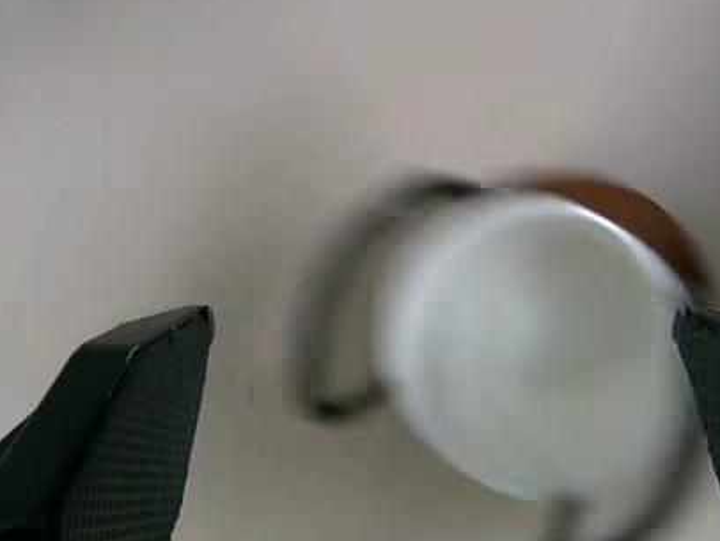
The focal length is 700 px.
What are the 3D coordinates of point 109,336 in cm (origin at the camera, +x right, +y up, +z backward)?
(-2.9, -0.8, -8.2)

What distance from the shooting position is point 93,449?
0.063 m

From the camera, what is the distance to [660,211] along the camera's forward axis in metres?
0.235

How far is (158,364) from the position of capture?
0.080m

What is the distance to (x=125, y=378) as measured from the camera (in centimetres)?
7.1

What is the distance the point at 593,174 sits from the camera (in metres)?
0.241

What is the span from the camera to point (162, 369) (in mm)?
81

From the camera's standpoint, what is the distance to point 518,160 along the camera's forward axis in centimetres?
24.7

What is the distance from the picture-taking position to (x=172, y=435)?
0.084m

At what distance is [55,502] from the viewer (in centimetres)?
5.9

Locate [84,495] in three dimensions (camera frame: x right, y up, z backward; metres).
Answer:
(-0.025, -0.020, -0.062)
